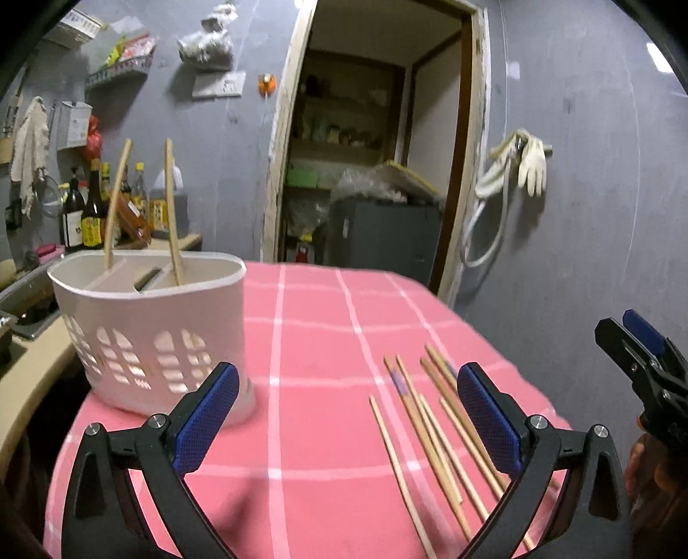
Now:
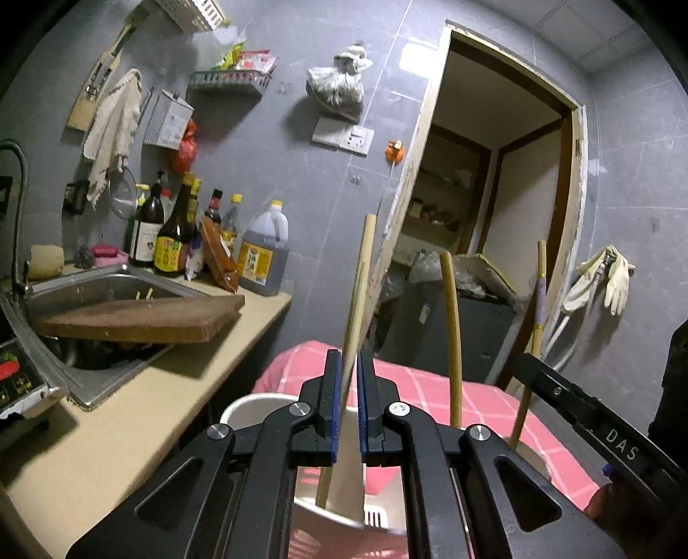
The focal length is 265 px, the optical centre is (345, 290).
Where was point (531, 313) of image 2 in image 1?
[451, 209]
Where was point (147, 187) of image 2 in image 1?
[67, 185]
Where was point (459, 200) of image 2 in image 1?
[377, 119]
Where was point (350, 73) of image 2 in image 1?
[216, 31]
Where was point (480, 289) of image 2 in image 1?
[399, 195]
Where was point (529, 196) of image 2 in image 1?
[442, 102]
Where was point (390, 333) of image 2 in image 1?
[325, 256]
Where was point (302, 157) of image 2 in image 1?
[186, 115]
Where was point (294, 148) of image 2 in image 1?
[179, 109]
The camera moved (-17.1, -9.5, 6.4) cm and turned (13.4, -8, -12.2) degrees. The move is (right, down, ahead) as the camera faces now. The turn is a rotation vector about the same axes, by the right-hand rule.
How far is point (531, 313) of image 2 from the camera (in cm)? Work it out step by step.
Same point in image 1: (451, 209)
Lens distortion: too large to triangulate
Depth ≈ 91.2 cm
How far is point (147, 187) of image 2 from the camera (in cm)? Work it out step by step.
Same point in image 1: (67, 185)
Lens distortion: too large to triangulate
Depth ≈ 56.8 cm
